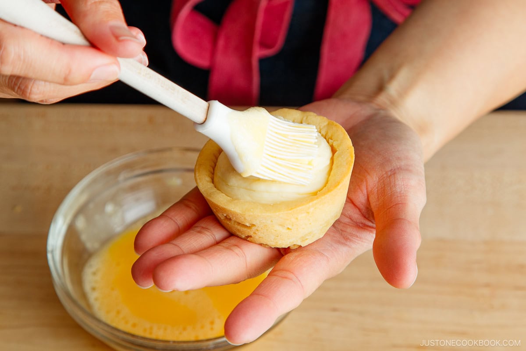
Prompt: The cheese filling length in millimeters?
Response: Approximately 50 mm.

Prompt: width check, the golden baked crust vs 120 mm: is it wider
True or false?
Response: False.

